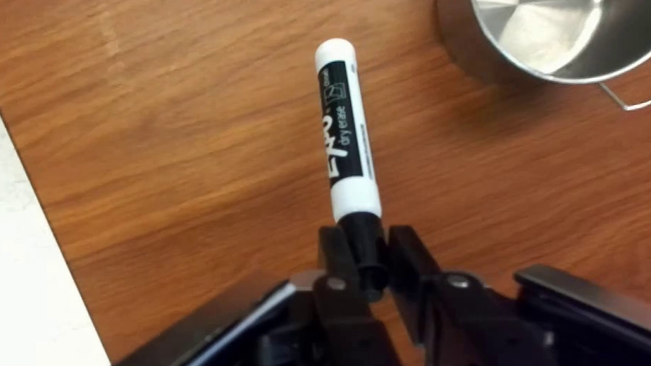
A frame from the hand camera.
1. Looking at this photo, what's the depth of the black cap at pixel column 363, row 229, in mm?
169
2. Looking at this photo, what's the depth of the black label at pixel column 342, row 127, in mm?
197
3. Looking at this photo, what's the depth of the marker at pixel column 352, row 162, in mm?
187
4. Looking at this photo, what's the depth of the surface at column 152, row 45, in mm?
291
